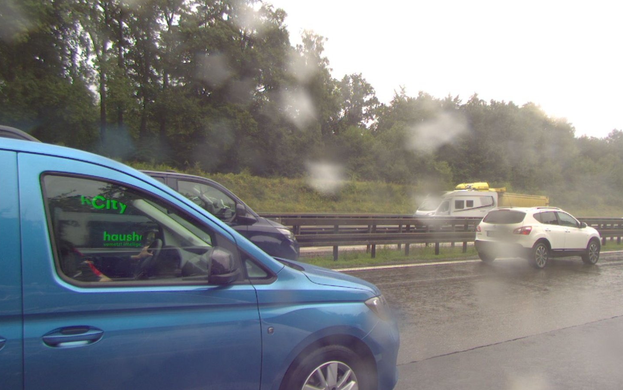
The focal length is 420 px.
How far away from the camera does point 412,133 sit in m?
62.2

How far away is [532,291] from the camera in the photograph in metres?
10.9

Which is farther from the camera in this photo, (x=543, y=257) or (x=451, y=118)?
(x=451, y=118)

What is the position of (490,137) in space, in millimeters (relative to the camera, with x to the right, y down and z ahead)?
(31680, -9635, 75407)

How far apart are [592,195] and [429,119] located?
3589 centimetres

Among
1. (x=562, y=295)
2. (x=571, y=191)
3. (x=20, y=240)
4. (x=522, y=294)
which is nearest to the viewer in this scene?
(x=20, y=240)

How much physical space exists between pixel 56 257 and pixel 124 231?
138cm

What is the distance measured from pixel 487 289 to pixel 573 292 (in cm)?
284

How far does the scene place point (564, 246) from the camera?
11.7m

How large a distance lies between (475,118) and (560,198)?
1944cm

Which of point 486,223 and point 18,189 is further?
point 486,223

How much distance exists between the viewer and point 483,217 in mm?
11500

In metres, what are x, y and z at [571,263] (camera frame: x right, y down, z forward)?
(7.08, 1.78, 11.53)

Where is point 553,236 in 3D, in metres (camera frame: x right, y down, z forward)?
(6.66, 1.10, 11.63)

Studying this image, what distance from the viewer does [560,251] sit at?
11724 millimetres

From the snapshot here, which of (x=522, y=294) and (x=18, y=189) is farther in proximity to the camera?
(x=522, y=294)

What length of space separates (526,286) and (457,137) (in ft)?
206

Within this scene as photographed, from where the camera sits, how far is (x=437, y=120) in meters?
71.1

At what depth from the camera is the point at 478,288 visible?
1150 cm

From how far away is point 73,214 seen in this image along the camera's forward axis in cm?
199

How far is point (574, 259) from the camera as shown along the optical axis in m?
12.3

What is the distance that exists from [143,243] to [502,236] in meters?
10.7

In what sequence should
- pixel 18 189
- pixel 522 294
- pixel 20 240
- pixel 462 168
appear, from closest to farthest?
pixel 20 240, pixel 18 189, pixel 522 294, pixel 462 168
